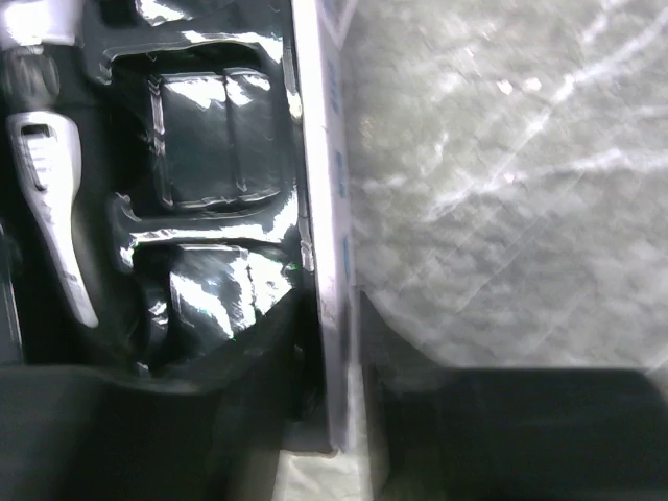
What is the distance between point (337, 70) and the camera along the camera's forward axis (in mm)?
159

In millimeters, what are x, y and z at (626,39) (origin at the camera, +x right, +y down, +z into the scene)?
(107, -79, 153)

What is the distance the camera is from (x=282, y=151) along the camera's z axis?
13.2 cm

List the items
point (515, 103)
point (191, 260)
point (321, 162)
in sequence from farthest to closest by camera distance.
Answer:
1. point (515, 103)
2. point (191, 260)
3. point (321, 162)

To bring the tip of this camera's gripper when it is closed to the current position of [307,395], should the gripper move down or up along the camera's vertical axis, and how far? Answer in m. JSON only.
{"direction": "down", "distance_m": 0.029}

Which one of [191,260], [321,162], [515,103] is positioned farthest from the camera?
[515,103]

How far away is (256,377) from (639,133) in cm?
16.8

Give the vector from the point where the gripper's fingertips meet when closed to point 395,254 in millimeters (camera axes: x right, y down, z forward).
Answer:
(28, -16, 28)

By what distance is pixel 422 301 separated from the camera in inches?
7.05

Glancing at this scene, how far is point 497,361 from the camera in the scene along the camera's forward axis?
179 mm

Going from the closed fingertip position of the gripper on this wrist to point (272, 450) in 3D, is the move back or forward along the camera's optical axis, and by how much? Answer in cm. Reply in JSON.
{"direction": "back", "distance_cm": 5.3}

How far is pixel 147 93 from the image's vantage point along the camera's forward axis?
0.137 meters

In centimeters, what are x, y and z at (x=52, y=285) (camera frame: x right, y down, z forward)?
(-10.3, 1.3, 14.5)

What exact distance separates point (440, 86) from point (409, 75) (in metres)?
0.013

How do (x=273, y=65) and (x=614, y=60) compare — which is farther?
(x=614, y=60)

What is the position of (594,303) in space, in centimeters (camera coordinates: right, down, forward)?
(10.5, 2.3, 16.9)

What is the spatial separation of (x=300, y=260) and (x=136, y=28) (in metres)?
0.088

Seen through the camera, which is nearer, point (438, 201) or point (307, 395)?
point (307, 395)

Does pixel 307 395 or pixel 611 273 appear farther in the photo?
pixel 611 273

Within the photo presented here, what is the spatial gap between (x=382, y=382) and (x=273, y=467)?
4.8 centimetres

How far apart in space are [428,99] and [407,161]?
2.6 cm

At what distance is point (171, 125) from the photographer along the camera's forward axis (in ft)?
0.457

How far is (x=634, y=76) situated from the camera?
15.4cm

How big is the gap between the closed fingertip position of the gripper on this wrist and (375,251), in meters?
0.039

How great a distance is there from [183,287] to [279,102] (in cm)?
7.1

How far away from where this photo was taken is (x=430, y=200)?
17.2 cm

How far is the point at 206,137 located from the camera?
0.138m
